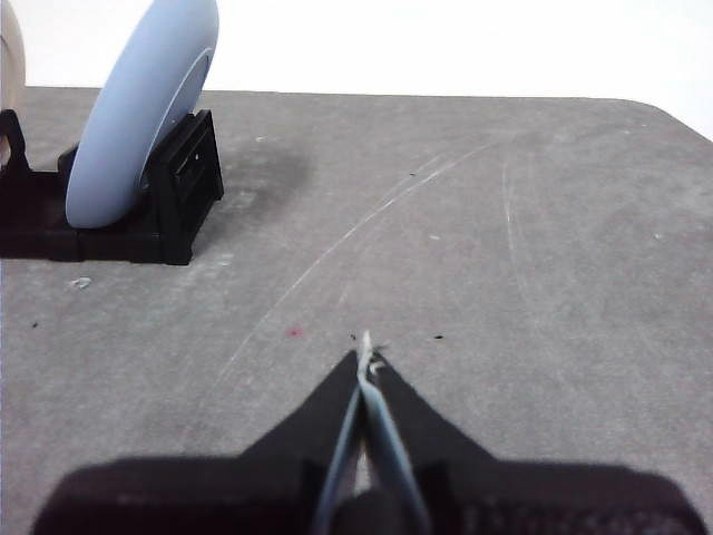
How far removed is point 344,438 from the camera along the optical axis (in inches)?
3.68

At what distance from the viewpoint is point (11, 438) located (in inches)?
9.50

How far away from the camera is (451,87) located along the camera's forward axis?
74.3cm

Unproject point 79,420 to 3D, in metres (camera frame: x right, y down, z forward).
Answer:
(-0.143, 0.077, 0.252)

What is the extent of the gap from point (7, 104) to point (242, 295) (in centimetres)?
26.2

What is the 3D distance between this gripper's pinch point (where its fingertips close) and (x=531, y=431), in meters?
0.157

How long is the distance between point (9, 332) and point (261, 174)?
0.264 meters

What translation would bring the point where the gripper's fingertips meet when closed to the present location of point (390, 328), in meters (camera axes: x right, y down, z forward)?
(0.016, 0.013, 0.182)

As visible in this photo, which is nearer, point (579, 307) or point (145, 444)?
point (145, 444)

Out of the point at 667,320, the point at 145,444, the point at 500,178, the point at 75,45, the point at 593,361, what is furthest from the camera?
the point at 75,45

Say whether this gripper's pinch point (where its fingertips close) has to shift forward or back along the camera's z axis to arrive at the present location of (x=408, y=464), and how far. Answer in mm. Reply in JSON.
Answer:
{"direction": "back", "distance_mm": 56}

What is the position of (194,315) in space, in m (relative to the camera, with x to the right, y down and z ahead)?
(-0.109, 0.032, 0.321)

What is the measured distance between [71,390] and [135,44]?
0.189 metres

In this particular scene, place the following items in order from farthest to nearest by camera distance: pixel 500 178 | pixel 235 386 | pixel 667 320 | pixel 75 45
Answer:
pixel 75 45 → pixel 500 178 → pixel 667 320 → pixel 235 386

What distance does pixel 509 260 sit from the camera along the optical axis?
0.384m

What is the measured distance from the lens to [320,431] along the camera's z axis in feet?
0.283

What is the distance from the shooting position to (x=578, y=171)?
20.78 inches

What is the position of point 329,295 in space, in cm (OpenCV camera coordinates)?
(-2.5, 2.1, 34.2)

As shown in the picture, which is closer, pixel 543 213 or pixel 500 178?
pixel 543 213

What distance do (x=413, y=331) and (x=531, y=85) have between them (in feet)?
1.852

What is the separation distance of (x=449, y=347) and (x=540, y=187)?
0.256 m

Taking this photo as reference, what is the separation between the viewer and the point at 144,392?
0.268 metres

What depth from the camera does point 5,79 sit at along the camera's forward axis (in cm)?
38.5

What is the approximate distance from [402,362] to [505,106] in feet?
1.766

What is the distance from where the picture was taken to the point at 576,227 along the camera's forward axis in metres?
0.428

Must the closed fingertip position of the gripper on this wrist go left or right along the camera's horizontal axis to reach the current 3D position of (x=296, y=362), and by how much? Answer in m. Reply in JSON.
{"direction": "left", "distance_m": 0.039}

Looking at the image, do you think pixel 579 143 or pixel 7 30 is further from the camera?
pixel 579 143
